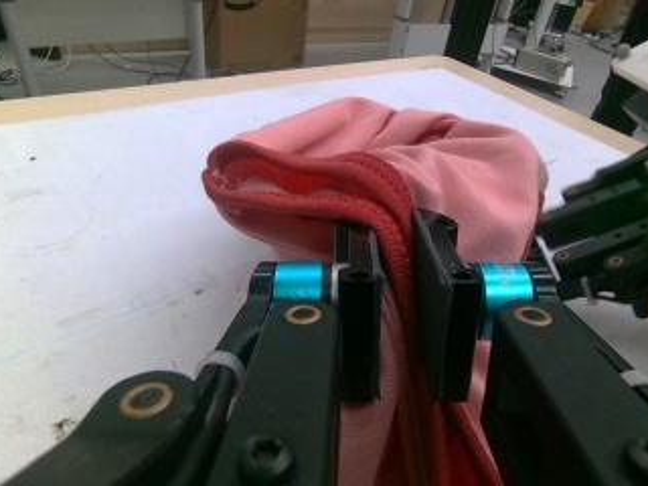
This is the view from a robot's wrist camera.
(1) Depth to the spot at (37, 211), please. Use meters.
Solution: 0.247 m
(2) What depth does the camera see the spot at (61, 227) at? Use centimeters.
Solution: 23.9 cm
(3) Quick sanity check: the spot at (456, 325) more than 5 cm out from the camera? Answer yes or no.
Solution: yes
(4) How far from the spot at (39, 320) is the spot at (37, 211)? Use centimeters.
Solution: 8.2 cm
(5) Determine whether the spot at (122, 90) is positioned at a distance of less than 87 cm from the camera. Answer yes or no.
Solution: yes
